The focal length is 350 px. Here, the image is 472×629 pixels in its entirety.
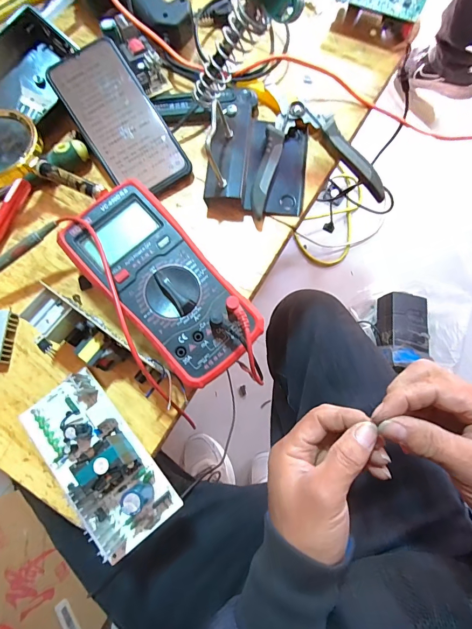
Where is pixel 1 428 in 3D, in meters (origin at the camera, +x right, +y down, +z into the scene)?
(-0.211, 0.103, 0.311)

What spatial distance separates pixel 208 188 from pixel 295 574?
326 mm

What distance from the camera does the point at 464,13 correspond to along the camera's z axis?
795 millimetres

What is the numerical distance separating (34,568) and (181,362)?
2.043 ft

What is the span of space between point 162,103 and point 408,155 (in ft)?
2.76

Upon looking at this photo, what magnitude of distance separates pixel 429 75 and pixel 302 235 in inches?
22.27

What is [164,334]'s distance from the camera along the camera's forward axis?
287mm

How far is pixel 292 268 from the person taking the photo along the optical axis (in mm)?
904

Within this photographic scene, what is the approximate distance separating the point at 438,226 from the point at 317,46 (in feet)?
2.21

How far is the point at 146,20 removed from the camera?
1.220ft

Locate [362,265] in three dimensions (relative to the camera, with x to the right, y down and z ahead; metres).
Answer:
(0.332, -0.129, 0.907)

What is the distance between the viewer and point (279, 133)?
35.6cm

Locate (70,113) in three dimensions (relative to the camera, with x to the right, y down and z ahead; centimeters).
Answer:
(-16.7, -20.3, 35.0)

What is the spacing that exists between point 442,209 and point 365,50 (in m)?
0.66

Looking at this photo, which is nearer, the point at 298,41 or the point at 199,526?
the point at 199,526

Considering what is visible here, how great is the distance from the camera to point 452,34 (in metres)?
0.83

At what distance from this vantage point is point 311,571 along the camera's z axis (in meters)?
0.24

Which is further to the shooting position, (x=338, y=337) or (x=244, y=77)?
(x=338, y=337)

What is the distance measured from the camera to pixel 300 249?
922 mm

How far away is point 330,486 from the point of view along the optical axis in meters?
0.24

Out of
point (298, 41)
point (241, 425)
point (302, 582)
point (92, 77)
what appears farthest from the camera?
point (241, 425)

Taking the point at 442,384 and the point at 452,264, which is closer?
the point at 442,384

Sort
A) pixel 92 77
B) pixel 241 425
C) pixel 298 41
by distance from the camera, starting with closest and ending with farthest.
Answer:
pixel 92 77, pixel 298 41, pixel 241 425
